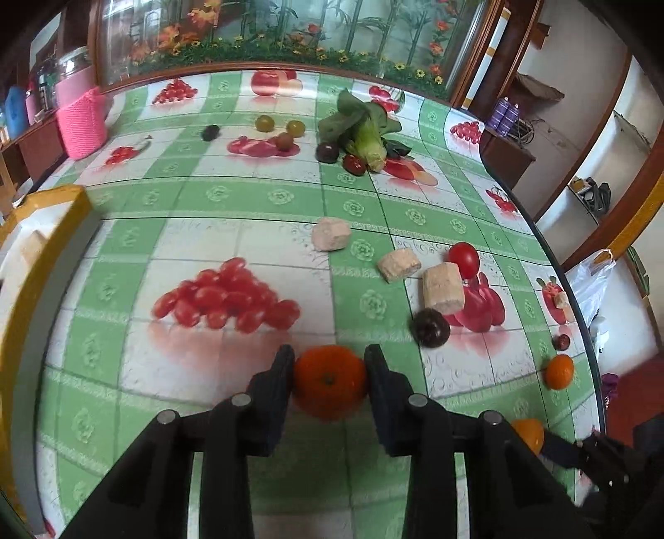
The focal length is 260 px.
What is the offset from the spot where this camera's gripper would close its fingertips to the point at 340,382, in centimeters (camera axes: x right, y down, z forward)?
(0.5, 0.5, -3.2)

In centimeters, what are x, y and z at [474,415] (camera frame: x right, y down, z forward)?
(10.2, 9.0, 13.9)

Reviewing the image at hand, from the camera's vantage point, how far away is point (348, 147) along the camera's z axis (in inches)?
10.61

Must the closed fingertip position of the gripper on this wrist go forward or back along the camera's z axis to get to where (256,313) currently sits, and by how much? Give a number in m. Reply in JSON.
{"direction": "forward", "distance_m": 0.020}

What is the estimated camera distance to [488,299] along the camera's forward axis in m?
0.203

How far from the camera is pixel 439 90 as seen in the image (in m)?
0.889

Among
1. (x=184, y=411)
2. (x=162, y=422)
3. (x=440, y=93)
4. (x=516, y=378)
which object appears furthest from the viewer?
(x=440, y=93)

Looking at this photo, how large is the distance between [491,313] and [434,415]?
0.172 metres

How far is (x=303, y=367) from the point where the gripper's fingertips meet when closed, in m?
0.028

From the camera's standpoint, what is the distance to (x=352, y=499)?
0.101 metres

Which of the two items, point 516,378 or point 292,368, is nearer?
point 292,368

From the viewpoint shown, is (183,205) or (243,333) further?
(183,205)

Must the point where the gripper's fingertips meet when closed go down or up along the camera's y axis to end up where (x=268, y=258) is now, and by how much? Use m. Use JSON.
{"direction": "up", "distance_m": 0.054}

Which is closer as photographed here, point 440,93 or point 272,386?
point 272,386

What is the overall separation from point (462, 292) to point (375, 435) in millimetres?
110

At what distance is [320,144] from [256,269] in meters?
0.173

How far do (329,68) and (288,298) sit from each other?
111.7 cm

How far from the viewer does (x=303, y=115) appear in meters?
0.338

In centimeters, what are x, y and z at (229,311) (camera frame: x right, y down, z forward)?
(-6.0, 1.6, 14.7)

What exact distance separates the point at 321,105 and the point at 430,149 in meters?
0.202

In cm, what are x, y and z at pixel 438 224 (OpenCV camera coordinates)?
(11.7, -6.5, 24.5)

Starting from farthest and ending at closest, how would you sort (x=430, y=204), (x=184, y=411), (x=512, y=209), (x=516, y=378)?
(x=512, y=209)
(x=430, y=204)
(x=516, y=378)
(x=184, y=411)

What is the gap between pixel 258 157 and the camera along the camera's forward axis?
247mm

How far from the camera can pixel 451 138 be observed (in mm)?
396

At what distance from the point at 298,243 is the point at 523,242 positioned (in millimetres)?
322

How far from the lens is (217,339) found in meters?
0.136

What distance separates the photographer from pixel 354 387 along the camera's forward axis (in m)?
0.100
